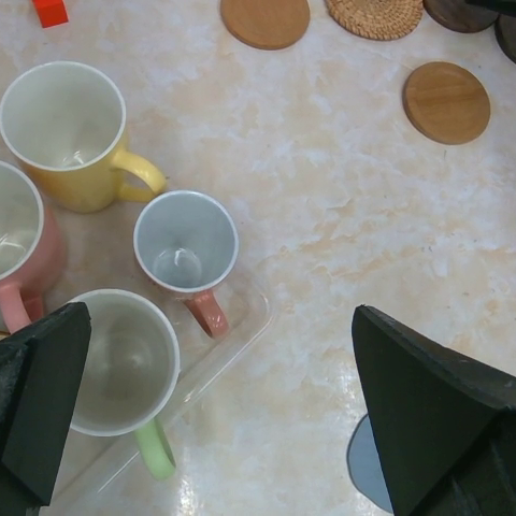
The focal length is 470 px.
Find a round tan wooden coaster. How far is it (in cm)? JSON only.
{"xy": [445, 97], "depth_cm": 45.7}
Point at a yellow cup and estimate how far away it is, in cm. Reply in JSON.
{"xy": [62, 113], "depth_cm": 35.0}
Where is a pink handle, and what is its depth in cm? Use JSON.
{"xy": [201, 303], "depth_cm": 30.9}
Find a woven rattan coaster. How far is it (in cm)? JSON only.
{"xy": [369, 24], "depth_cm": 47.0}
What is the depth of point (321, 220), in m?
0.412
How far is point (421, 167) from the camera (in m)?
0.438
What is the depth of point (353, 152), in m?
0.434
